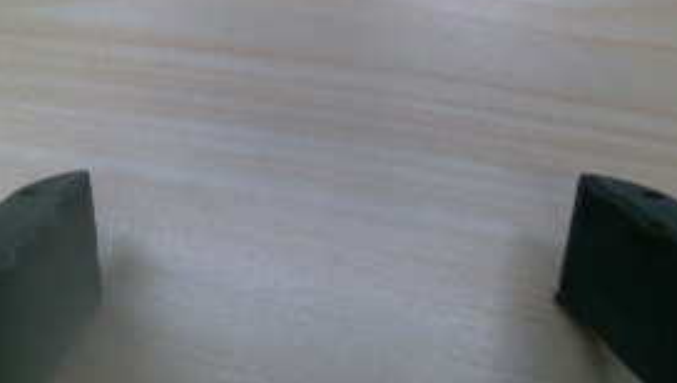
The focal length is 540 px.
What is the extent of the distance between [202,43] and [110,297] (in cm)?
6.2

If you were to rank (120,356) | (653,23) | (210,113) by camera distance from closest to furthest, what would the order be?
(120,356)
(210,113)
(653,23)

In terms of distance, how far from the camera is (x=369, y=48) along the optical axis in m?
0.128

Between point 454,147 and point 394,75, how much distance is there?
0.072 ft

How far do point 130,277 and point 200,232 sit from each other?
0.015 metres

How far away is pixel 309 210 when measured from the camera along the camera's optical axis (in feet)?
0.357

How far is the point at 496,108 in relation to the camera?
124mm

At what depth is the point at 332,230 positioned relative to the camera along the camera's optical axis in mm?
108

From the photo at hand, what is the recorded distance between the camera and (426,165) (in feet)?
0.381

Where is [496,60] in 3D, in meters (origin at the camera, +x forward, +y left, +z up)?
(0.130, -0.037, 0.031)

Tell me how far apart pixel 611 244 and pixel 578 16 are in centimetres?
7.9

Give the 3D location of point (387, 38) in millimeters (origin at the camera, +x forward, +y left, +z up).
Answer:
(130, -11, 37)

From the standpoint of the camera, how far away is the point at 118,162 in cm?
10.9

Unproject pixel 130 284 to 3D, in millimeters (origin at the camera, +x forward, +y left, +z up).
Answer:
(98, 39, -17)

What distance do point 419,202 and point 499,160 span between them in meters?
0.021

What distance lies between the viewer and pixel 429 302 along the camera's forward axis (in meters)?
0.103

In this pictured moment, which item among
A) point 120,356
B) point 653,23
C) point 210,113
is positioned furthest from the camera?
point 653,23

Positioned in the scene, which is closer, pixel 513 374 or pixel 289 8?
pixel 513 374

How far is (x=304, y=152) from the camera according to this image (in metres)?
0.114

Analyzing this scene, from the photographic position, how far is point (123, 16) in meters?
0.125

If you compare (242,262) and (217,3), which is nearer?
(242,262)

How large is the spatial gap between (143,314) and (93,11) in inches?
3.02

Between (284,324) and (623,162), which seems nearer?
(284,324)
